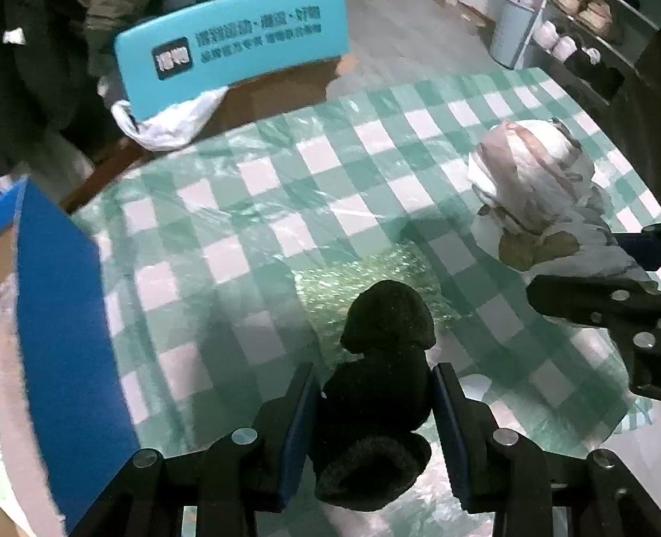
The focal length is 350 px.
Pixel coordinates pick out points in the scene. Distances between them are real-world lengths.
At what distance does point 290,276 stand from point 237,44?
362 millimetres

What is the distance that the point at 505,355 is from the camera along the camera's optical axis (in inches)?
9.21

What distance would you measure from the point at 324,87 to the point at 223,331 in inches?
20.00

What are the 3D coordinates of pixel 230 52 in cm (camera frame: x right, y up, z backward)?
(-14.9, 30.1, -40.0)

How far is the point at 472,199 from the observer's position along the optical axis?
0.305 metres

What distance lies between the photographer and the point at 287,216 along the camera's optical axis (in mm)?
283

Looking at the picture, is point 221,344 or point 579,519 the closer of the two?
point 579,519

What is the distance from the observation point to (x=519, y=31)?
0.878m

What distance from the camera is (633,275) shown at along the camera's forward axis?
0.102 m

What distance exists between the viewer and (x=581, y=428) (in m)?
0.189

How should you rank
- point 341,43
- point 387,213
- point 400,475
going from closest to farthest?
point 400,475
point 387,213
point 341,43

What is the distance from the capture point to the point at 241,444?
7.2cm

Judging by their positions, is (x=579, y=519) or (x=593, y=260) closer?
(x=579, y=519)

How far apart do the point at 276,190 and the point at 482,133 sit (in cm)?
23.5

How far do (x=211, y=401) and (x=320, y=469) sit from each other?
13.7 centimetres

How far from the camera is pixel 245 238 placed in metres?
0.270

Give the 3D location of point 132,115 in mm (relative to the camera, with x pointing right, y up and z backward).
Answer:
(-290, 219, -399)

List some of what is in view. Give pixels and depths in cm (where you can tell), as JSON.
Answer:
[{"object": "blue-sided cardboard box", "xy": [61, 308]}, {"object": "glittery green scouring sponge", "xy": [369, 274]}, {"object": "green-and-white checked table", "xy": [285, 218], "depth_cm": 28.2}]
